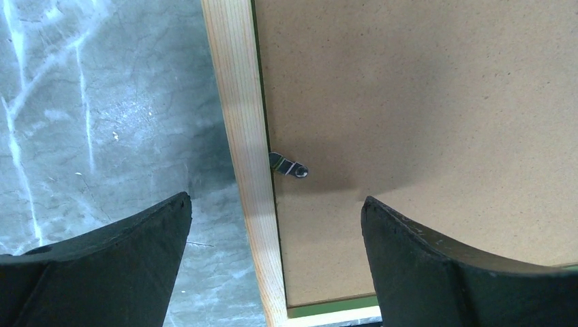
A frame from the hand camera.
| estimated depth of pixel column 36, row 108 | 0.12 meters. |
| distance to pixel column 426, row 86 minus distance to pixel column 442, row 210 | -0.04 meters. |
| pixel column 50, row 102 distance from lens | 0.12 meters. |
